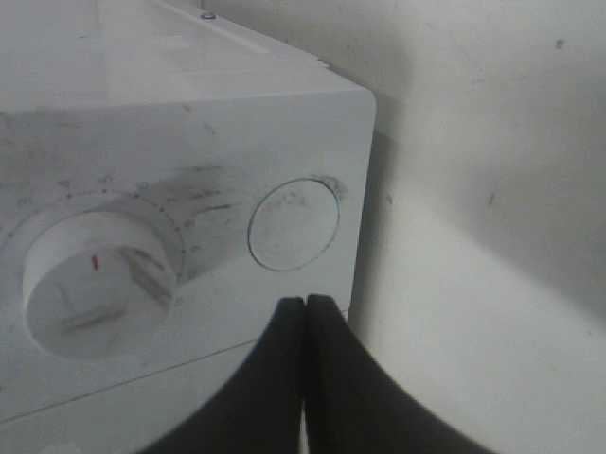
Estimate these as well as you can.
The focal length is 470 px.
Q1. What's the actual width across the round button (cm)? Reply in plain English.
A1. It's about 3.5 cm across.

